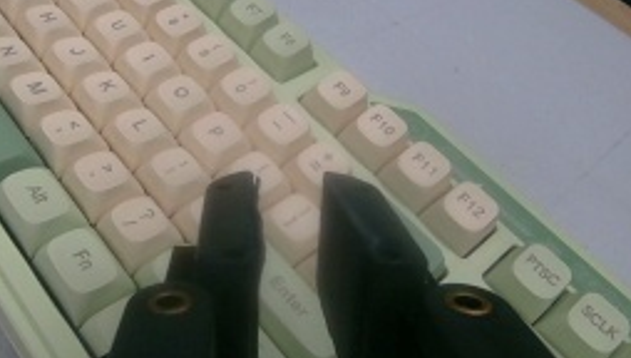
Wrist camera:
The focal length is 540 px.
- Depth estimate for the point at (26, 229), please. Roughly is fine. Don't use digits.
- one hundred thirty millimetres
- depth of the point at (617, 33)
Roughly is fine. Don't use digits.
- three hundred seventy-one millimetres
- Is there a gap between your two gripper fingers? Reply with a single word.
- Yes
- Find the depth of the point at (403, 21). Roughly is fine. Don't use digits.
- three hundred four millimetres
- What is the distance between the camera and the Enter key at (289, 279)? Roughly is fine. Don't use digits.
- one hundred forty-three millimetres
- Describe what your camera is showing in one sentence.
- My dark gripper jaws are open above a keyboard with cream and pale green keys, which rests on a light greyish surface.
